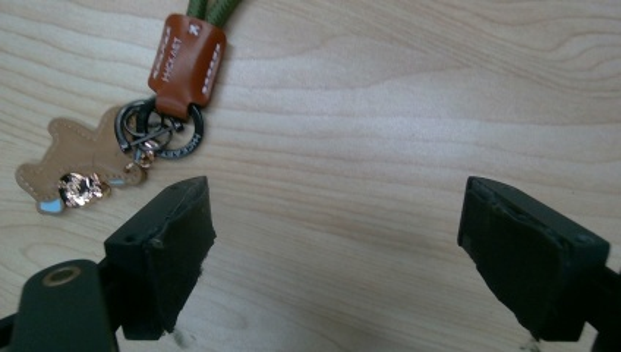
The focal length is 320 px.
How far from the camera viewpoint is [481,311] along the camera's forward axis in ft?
0.450

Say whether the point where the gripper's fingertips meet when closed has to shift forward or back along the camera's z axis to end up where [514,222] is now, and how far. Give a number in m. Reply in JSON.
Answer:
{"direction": "back", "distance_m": 0.039}

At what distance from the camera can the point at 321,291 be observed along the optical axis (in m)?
0.139

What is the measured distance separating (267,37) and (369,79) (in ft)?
0.160

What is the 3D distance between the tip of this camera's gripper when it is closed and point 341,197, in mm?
27

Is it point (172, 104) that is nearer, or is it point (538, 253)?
point (538, 253)

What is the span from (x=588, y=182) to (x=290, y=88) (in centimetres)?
13.5

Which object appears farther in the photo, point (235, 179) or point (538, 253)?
point (235, 179)

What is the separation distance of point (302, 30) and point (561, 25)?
112 mm

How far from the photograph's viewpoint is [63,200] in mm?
136

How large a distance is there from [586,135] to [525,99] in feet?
0.101

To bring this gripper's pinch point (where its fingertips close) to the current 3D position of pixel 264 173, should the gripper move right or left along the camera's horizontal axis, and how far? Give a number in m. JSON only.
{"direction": "left", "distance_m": 0.029}

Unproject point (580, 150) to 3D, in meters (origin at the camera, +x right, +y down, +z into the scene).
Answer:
(0.118, -0.011, 0.137)

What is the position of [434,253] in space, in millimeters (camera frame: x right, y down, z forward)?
(54, 33, 138)

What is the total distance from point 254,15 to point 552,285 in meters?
0.140

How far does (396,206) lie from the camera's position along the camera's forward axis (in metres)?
0.138

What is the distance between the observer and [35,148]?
0.141 metres

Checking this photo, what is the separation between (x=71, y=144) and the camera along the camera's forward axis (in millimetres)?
137

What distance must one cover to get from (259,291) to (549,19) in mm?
173

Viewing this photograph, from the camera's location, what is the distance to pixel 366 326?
0.138 meters

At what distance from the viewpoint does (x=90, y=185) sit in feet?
0.444

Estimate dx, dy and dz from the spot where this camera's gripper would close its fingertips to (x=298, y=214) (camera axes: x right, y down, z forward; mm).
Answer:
(-14, 8, 26)

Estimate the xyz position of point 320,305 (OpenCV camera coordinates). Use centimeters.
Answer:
(0.5, 5.6, 13.9)

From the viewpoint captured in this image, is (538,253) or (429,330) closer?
(538,253)

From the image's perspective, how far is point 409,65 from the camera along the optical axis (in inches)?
5.43
